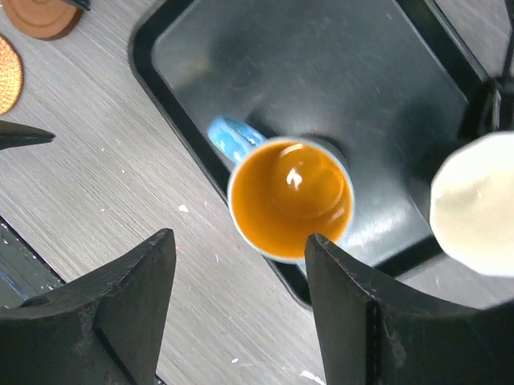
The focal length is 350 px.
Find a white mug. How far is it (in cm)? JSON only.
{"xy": [508, 200], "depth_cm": 21.3}
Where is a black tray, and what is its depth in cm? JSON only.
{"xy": [295, 72], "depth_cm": 32.6}
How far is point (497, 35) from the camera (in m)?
0.280
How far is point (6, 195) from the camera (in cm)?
44.4
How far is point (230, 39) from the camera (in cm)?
33.6
